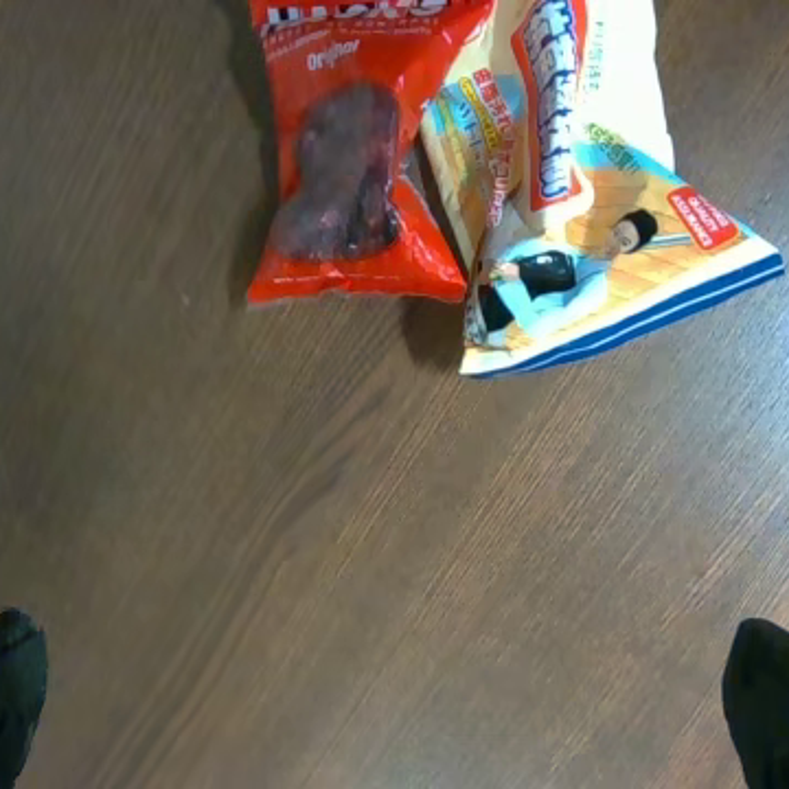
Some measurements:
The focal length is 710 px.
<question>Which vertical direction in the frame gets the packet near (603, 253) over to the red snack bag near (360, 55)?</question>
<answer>up</answer>
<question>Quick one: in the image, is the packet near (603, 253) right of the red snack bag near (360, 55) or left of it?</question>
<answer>right</answer>
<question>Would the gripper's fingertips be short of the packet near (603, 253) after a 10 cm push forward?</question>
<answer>yes</answer>
